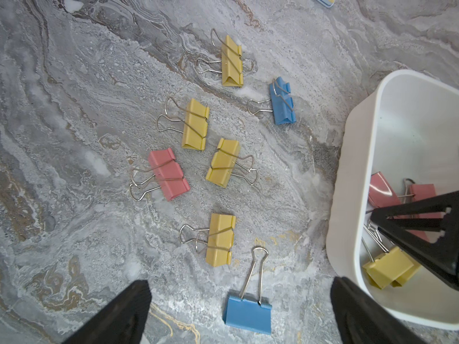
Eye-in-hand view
Input: I'm trying to figure out which is closer to the gripper's fingertips, the yellow clip @ (223, 222) or the pink clip @ (167, 170). Which is it?
[A] the pink clip
[B] the yellow clip
Output: B
Input: To head to the blue clip @ (246, 314), should the pink clip @ (167, 170) move down or up in the image?
[A] up
[B] down
Output: B
Input: For the pink clip @ (167, 170), the stationary target, which direction must the blue clip @ (246, 314) be moved horizontally in the image?
[A] right
[B] left
Output: B
